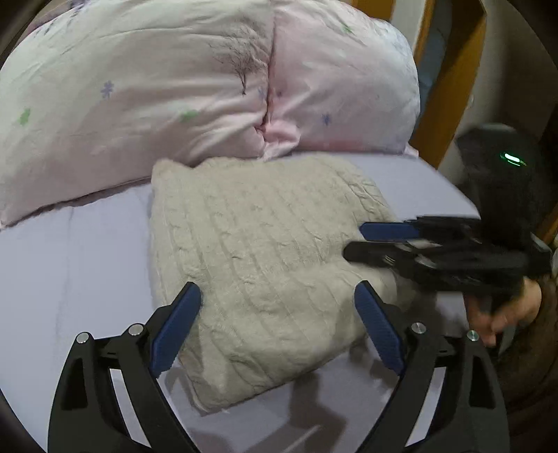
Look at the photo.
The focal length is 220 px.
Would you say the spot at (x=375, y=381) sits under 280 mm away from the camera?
Yes
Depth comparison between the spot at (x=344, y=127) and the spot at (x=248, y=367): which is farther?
The farther one is the spot at (x=344, y=127).
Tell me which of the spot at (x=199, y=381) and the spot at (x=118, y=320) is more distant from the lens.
The farther one is the spot at (x=118, y=320).
